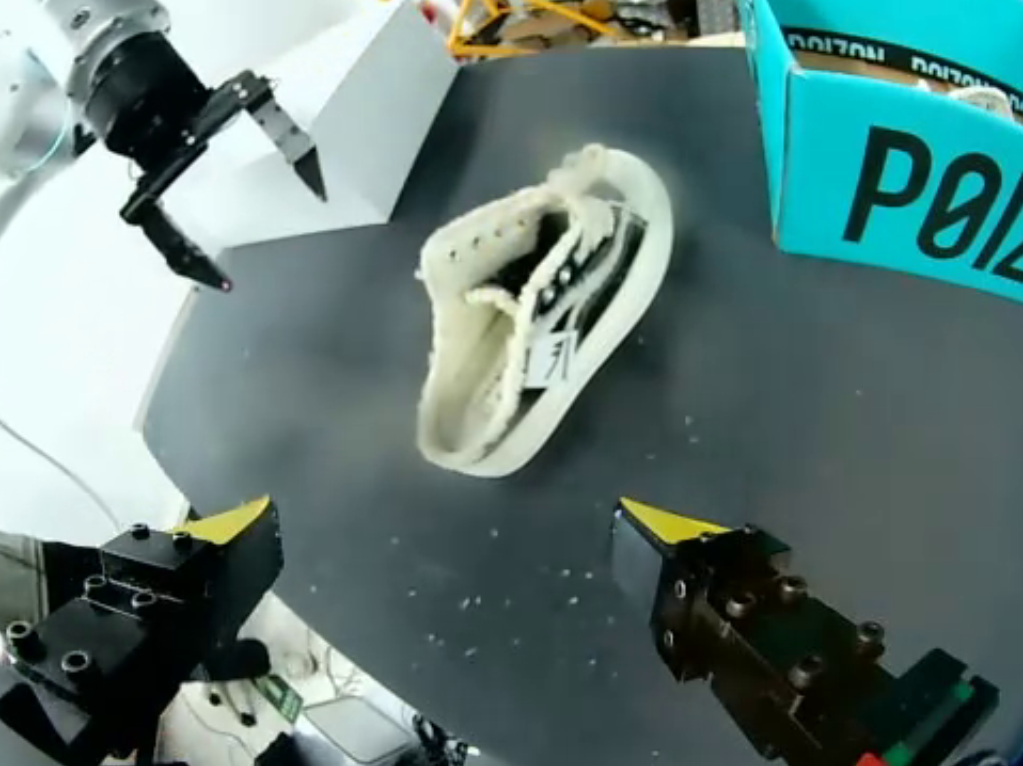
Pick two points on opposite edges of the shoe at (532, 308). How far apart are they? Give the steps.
Actual span ≈ 13.7 cm
Endpoints: (435, 234), (603, 362)
Span in pixels = √((603 - 435)² + (362 - 234)²) = 211 px
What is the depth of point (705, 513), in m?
0.224
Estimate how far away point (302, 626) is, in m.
1.154
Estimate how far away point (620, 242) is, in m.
0.262
